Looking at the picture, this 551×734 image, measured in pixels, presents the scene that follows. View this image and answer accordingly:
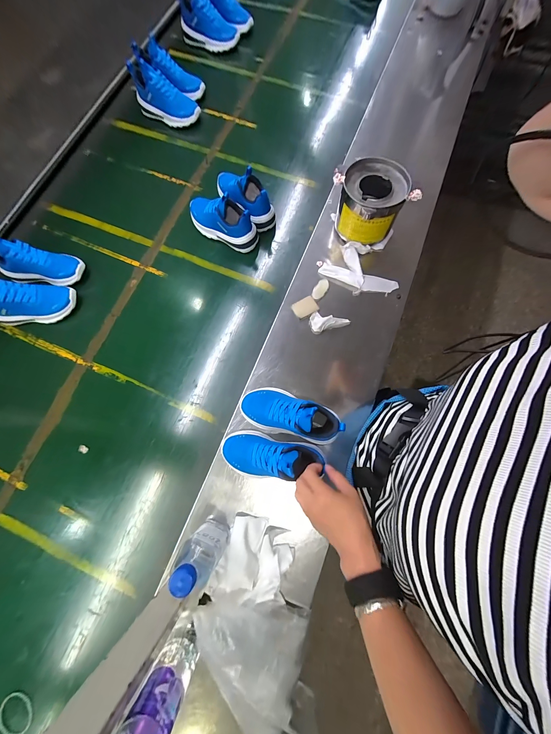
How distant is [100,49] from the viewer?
798 millimetres

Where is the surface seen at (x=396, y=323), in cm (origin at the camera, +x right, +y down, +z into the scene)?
(27.6, -9.6, 57.0)

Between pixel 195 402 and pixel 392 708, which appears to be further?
pixel 195 402

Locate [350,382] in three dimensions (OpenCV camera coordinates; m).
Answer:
(0.164, 0.036, 0.546)

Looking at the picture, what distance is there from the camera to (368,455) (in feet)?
1.247

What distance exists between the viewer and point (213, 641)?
0.362 metres

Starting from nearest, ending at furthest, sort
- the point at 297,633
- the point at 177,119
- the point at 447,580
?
the point at 447,580 → the point at 297,633 → the point at 177,119

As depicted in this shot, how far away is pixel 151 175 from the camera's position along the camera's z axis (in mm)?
744

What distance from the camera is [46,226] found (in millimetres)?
689

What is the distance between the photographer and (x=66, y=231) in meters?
0.692

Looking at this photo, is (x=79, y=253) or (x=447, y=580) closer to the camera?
(x=447, y=580)

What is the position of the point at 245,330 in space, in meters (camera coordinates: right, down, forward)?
(-0.068, -0.084, 0.597)

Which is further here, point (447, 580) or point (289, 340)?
point (289, 340)

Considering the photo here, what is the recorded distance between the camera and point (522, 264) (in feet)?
4.395

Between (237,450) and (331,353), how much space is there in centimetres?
28.3

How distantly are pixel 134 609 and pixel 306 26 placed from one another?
5.585 ft

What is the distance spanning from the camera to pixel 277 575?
435 millimetres

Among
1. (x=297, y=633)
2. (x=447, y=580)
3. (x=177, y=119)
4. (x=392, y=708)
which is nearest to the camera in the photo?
(x=447, y=580)

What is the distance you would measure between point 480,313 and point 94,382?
5.393 ft

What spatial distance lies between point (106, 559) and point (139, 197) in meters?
0.908

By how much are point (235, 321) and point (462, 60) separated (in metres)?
1.242

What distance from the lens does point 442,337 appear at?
1.249 metres

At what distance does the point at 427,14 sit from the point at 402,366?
4.044ft
